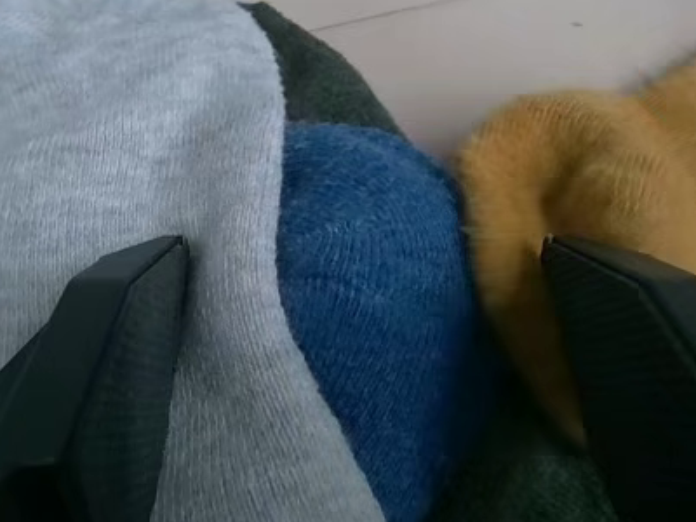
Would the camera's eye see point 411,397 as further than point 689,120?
No

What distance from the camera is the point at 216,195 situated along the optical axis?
102 millimetres

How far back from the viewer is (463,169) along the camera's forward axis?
0.376 feet

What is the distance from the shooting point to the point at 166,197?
0.341 ft

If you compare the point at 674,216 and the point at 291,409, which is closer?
the point at 291,409

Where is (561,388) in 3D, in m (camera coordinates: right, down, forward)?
(0.029, 0.017, 0.097)

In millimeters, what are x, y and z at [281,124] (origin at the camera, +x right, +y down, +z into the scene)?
(-11, -23, 112)

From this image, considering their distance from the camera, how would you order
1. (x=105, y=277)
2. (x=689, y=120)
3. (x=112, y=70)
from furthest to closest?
(x=689, y=120) > (x=112, y=70) > (x=105, y=277)

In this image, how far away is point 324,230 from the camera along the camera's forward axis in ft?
0.318

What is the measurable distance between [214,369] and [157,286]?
1.3cm

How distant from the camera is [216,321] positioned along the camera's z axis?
0.297 feet

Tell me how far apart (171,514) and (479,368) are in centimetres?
4.6

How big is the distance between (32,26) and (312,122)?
0.058 m

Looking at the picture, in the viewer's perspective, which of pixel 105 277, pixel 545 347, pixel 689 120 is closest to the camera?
pixel 105 277

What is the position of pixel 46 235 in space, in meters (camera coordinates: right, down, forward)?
(-0.044, -0.004, 0.097)

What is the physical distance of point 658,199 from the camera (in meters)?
0.108

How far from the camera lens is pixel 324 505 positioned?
7.7 cm

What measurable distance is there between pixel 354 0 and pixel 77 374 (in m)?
0.152

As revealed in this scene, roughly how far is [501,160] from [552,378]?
0.122ft

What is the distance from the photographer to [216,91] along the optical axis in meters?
0.117

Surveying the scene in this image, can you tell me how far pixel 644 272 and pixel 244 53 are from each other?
0.261 ft

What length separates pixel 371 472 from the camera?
8.5cm
